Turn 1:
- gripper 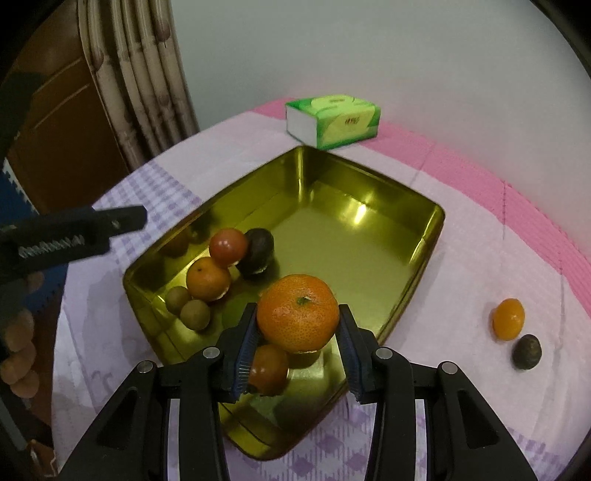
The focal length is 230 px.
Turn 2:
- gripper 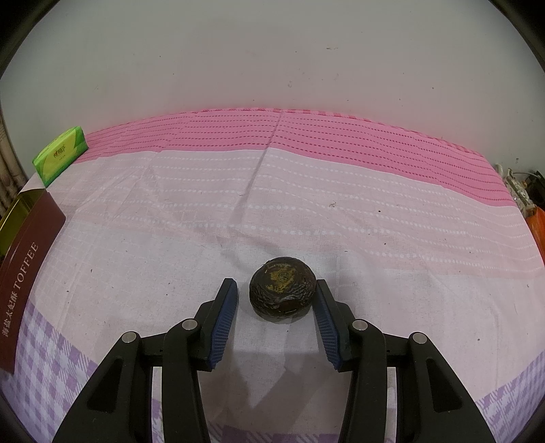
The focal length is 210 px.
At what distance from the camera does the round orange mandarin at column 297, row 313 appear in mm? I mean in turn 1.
97
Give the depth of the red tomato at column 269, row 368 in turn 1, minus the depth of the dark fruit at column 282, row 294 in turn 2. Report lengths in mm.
23
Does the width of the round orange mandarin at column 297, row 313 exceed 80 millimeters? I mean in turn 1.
No.
